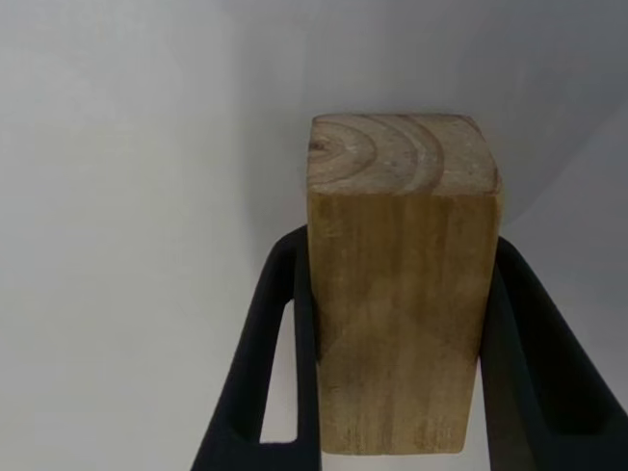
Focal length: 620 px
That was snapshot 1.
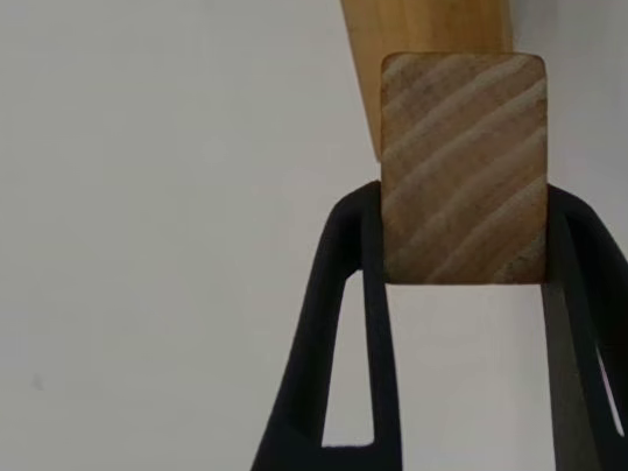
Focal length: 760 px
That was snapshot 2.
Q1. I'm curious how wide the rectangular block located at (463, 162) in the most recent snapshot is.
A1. around 2.4 cm

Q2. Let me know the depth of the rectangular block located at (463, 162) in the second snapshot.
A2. around 11.0 cm

